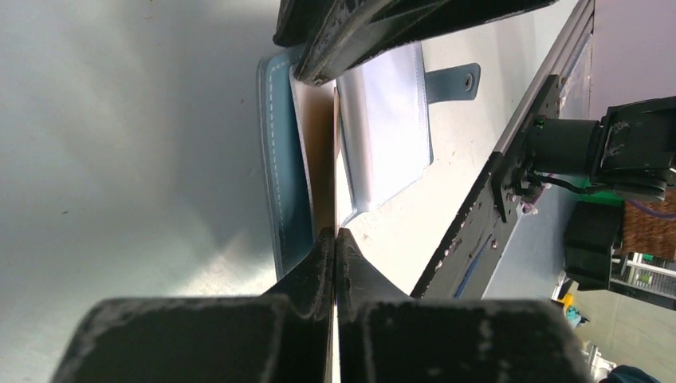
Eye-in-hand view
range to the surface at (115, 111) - 11.0 centimetres
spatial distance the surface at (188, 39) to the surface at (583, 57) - 61.9 centimetres
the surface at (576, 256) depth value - 68.9 centimetres
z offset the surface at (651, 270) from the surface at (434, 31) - 294.3 centimetres
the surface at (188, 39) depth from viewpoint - 12.2 centimetres
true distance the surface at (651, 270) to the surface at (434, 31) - 410.8 centimetres
